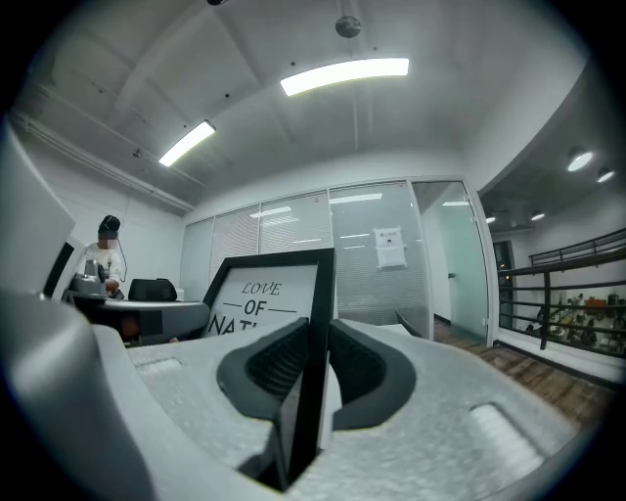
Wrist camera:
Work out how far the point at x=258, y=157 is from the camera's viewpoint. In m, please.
2.71 m
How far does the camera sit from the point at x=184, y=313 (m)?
0.11 m
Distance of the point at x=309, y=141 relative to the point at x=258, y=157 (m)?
1.11 m
